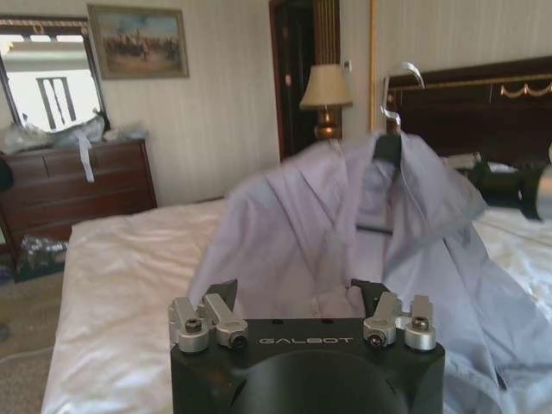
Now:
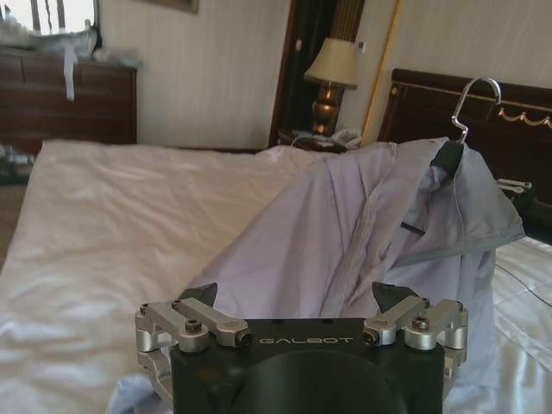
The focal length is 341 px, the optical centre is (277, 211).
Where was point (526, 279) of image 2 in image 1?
out of view
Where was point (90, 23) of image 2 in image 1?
[97, 110]
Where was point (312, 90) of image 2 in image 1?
[311, 117]
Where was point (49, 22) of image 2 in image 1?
[62, 119]
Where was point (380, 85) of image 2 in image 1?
[375, 96]
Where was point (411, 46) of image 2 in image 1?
[395, 52]
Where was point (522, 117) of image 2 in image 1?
[525, 90]
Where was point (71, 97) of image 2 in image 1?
[91, 180]
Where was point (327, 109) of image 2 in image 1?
[329, 131]
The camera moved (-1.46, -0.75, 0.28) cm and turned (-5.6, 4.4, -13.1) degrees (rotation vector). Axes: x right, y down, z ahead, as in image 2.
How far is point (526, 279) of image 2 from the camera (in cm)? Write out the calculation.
Match in image 1: out of view, so can't triangulate
Depth by eye ≈ 95.7 cm
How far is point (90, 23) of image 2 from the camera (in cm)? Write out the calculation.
Match in image 1: (97, 110)
Lens distortion: small
Without the rotation = (97, 110) rotated by (5.6, -4.4, 13.1) degrees = (88, 22)
Shift in x = 88 - 90 = -2 px, too small to triangulate
Depth by eye ≈ 285.8 cm
